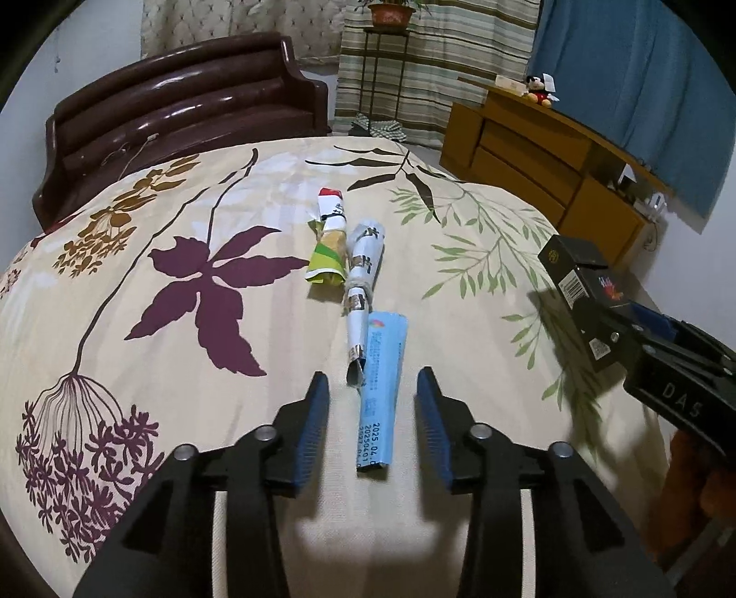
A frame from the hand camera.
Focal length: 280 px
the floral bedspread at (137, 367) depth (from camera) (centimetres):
11.6
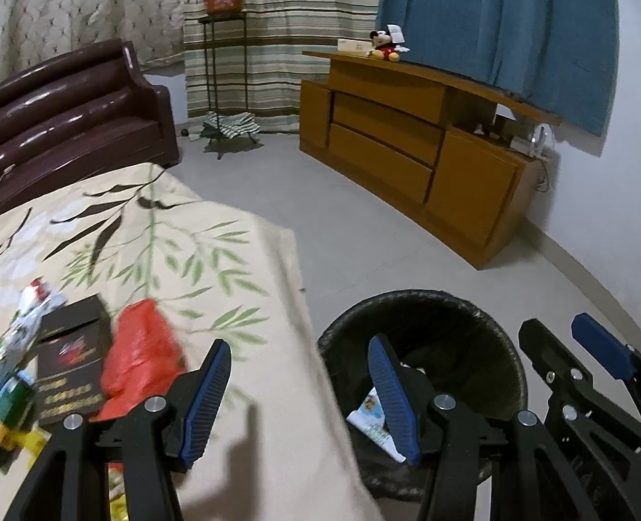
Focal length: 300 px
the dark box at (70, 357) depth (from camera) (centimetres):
12.3
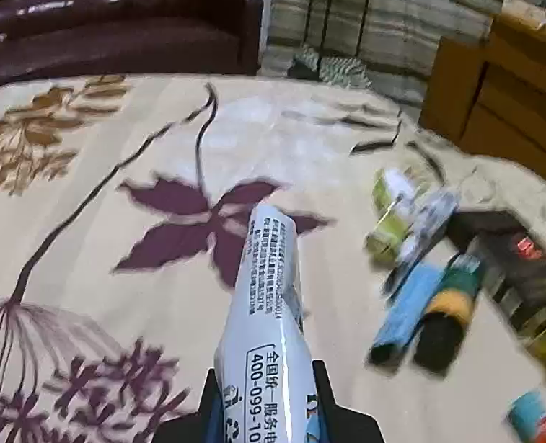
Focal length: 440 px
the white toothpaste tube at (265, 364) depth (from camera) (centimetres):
10.4
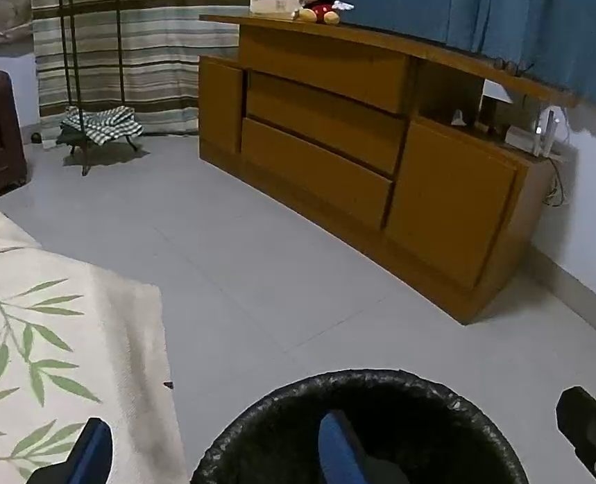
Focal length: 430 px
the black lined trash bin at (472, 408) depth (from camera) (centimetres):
30.3
